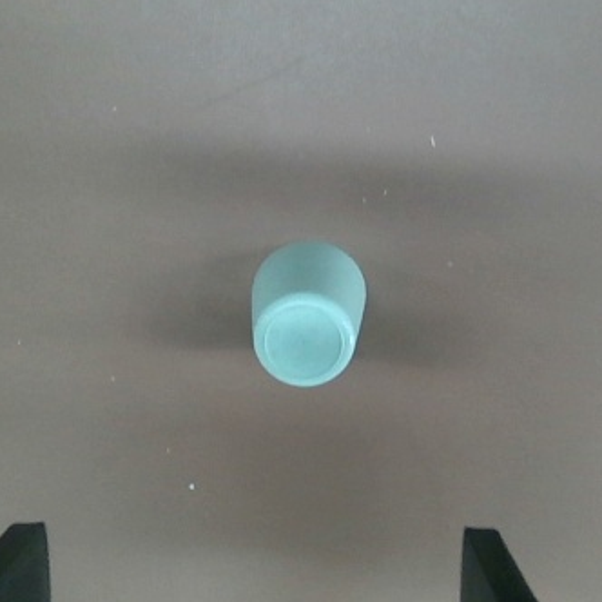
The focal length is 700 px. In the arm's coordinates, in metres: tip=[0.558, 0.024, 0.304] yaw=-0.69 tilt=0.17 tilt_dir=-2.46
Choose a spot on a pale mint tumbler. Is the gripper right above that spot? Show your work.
Pale mint tumbler: at (309, 314)
Spot straight below the gripper: (301, 265)
Offset right in the picture ~ 0.005 m
Offset up in the picture ~ -0.018 m
Picture right, in the arm's axes = (cos(yaw), sin(yaw)) = (cos(-0.69), sin(-0.69)) = (0.771, -0.637)
Picture up, in the arm's axes = (-sin(yaw), cos(yaw)) = (0.637, 0.771)
Move = offset right * picture right + offset up * picture up = 0.005 * (0.771, -0.637) + (-0.018) * (0.637, 0.771) = (-0.008, -0.017) m
Target = tip + move = (0.558, 0.024) + (-0.008, -0.017) = (0.550, 0.007) m
Length of the move = sqrt((-0.008)**2 + (-0.017)**2) = 0.019 m
Lined up (within 0.02 m)? 0.019 < 0.02, so yes
